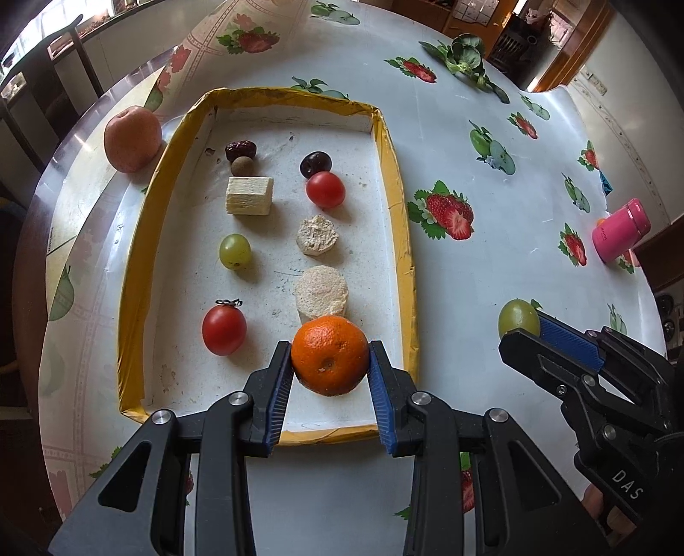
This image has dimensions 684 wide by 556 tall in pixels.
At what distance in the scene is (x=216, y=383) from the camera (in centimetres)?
16.0

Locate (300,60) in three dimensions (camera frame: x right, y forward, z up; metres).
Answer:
(-0.038, 0.265, 0.299)

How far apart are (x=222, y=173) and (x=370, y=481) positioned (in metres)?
0.286

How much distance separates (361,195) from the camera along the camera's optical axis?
0.750 ft

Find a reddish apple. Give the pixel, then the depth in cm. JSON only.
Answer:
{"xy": [133, 139], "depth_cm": 17.5}

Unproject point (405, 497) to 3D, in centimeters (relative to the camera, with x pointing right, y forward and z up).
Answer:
(5.9, 14.5, -16.7)

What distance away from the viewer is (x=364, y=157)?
0.246m

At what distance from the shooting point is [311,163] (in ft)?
0.682

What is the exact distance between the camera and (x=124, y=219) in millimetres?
193

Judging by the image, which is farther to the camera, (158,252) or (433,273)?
(433,273)

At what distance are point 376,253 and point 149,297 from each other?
17.7 cm

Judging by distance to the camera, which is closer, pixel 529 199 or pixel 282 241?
pixel 282 241

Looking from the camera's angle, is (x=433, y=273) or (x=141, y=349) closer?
(x=141, y=349)

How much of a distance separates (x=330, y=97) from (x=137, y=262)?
0.235m

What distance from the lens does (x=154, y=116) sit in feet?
0.627

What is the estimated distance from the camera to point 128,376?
0.119 m

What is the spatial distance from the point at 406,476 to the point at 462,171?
1.058ft

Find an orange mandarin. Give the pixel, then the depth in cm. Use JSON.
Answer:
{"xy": [330, 364], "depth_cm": 10.1}

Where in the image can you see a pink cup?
(621,231)

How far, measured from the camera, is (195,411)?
0.151 m
